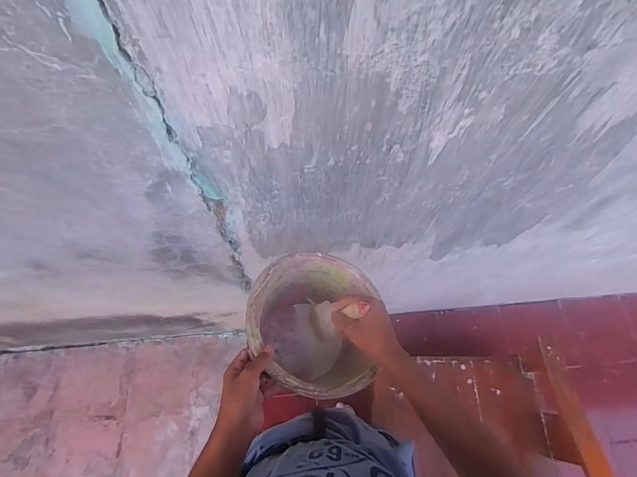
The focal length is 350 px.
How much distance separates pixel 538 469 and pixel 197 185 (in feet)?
4.68

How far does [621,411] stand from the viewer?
1539mm

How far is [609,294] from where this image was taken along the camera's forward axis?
61.34 inches

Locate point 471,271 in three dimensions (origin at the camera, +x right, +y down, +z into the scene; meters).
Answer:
(0.525, 0.114, 1.201)

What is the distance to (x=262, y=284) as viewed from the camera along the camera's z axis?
0.61m

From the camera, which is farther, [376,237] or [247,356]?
[376,237]

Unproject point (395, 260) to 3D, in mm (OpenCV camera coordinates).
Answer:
(226, 65, 1035)

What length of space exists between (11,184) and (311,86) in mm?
507

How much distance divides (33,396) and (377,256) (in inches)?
66.26

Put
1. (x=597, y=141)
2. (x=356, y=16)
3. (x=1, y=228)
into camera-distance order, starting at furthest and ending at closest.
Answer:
(x=1, y=228) > (x=597, y=141) > (x=356, y=16)

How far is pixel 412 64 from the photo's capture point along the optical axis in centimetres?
44.0

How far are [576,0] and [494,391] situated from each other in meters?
1.24

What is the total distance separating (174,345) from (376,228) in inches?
49.55

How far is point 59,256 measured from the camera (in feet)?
2.73

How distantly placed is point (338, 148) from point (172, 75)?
10.35 inches

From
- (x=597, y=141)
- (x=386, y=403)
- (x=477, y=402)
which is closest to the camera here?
(x=597, y=141)

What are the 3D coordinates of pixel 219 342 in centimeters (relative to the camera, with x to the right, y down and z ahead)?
(-45.8, 48.0, 162.2)

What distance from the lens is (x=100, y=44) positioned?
0.38m

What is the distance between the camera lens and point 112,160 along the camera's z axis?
54.2cm

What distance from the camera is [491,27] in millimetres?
404

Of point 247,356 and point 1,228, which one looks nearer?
point 247,356

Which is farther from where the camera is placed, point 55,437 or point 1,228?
point 55,437

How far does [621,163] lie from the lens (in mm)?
681
